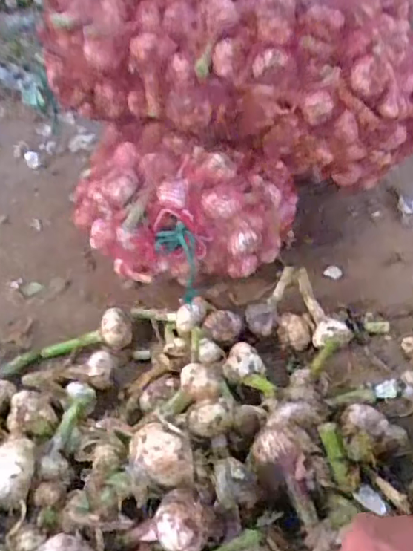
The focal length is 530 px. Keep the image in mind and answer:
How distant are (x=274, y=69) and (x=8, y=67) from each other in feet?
3.228

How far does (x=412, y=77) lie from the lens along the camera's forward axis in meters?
0.787

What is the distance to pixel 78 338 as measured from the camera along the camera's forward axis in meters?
0.795

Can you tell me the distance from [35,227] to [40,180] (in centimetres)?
15.6

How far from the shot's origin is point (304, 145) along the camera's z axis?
82.9 cm

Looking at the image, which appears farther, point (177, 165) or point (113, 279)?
point (113, 279)

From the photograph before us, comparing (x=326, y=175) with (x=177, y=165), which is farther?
(x=326, y=175)

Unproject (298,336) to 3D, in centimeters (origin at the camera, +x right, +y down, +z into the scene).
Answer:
(12.9, 8.6, 75.0)

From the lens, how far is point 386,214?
1.005 m

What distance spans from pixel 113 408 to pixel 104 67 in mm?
527

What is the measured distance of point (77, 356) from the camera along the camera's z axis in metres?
0.780

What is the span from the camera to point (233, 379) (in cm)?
68.4

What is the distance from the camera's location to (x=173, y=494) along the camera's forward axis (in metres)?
0.409

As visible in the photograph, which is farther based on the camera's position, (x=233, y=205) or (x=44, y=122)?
(x=44, y=122)

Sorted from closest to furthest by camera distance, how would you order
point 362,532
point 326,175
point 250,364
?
1. point 362,532
2. point 250,364
3. point 326,175

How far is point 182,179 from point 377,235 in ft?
1.283

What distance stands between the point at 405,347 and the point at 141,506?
458 mm

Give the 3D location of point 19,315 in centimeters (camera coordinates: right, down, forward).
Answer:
(-31.6, 6.8, 89.8)

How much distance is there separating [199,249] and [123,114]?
289 mm

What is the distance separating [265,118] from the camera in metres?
0.803

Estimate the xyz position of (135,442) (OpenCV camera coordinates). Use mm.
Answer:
(-63, 148, 470)

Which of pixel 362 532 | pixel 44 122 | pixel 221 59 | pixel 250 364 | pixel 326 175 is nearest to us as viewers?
pixel 362 532

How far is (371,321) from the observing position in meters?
0.804
